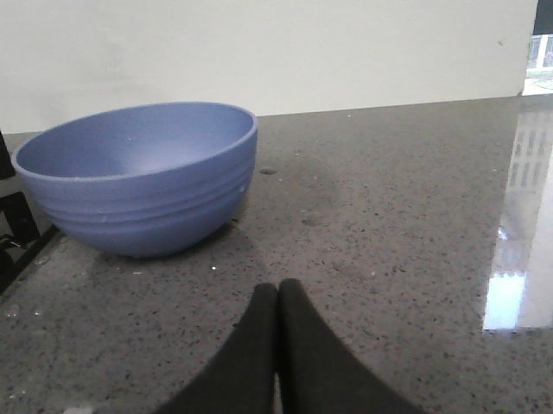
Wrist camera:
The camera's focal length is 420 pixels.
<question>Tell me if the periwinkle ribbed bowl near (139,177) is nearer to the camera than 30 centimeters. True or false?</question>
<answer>True</answer>
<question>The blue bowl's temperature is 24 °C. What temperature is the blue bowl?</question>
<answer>24 °C</answer>
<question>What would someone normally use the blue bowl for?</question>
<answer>Holding or serving food</answer>
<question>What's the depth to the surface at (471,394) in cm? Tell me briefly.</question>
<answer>Estimated at 16.8 centimeters.</answer>
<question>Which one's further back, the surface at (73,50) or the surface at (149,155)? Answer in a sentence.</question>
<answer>The surface at (73,50) is farther.</answer>
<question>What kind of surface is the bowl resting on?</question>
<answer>It is on a shiny, speckled, stone-like countertop.</answer>
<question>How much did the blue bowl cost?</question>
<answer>I can't tell the bowl's price from the photo.</answer>
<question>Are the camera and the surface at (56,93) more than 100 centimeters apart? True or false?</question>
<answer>False</answer>
